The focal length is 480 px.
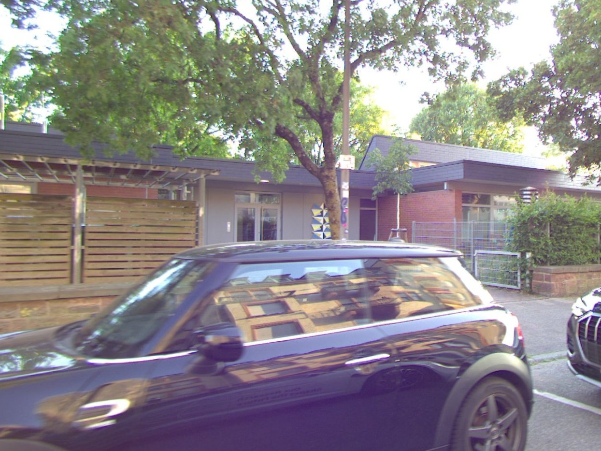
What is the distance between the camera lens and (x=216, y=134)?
10.5 meters

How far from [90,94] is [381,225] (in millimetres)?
17573

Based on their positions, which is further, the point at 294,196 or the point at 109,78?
the point at 294,196

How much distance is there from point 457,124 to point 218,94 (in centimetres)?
5883

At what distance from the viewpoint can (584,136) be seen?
14817 mm

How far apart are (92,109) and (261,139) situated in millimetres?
4004

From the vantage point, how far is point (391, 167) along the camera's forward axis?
17050 millimetres

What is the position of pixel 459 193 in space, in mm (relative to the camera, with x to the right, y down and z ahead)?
(7177, -1385, 20722)

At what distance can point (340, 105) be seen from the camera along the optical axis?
7200 mm

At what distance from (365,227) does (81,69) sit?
19339 millimetres

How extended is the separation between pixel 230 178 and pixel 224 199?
37.3 inches

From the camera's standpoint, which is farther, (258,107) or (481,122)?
(481,122)

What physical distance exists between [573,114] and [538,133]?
1811 millimetres

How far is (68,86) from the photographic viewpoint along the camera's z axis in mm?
7161

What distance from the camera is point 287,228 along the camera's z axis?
69.7 feet

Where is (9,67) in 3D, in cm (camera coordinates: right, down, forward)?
(-334, -176, 594)

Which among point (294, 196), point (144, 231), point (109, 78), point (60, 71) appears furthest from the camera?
point (294, 196)

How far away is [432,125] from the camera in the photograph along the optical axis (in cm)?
6721

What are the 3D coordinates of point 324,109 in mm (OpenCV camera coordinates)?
(464, -2082, 8845)

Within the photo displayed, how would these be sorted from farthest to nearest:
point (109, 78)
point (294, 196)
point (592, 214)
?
1. point (294, 196)
2. point (592, 214)
3. point (109, 78)

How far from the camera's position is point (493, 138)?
6052cm

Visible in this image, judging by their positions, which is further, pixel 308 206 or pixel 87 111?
pixel 308 206

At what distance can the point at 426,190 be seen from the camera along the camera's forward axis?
64.4 feet
